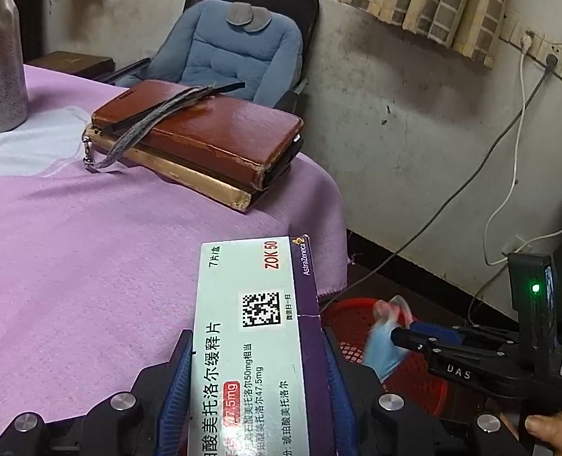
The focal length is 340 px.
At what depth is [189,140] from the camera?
21.0cm

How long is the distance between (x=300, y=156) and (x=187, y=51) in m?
0.867

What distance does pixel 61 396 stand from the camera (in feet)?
0.381

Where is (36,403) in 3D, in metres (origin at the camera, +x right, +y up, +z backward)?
(-0.114, -0.080, -0.109)

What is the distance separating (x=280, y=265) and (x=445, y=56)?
93.0 cm

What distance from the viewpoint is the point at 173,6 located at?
99.3 cm

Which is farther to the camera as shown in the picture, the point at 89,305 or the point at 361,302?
the point at 361,302

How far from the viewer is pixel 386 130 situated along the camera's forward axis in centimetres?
98.0

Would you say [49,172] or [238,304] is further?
[49,172]

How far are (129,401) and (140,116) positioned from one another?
20.9cm

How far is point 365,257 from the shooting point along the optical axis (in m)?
1.293

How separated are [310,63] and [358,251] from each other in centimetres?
72.5

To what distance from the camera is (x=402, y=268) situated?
1.244m

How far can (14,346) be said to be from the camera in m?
0.125

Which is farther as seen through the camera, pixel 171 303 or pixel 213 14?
pixel 213 14

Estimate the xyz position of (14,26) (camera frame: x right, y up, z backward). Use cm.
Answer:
(-27.5, 22.6, -22.2)

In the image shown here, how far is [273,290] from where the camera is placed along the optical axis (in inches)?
4.79

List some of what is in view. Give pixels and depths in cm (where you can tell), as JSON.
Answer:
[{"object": "mask", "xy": [384, 345]}, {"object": "basket", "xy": [410, 379]}, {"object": "flat box", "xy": [253, 413], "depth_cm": 8.9}, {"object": "purple-clothed table", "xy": [13, 275], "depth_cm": 15.5}]
